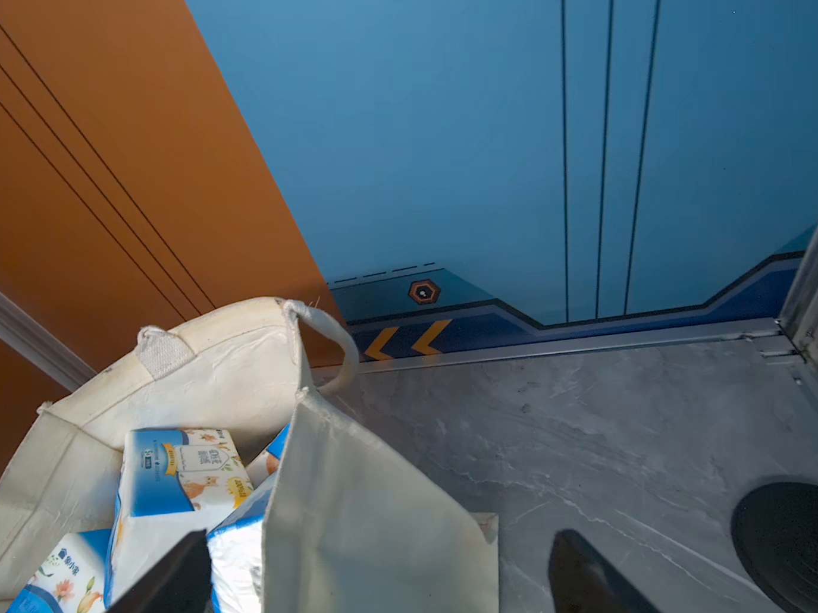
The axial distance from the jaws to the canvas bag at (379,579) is 10.4 centimeters.
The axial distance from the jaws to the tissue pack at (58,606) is 10.5 centimeters.
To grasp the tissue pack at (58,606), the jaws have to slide left.
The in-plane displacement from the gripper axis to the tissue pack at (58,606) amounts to 22.9 centimeters to the left and 20.2 centimeters down.
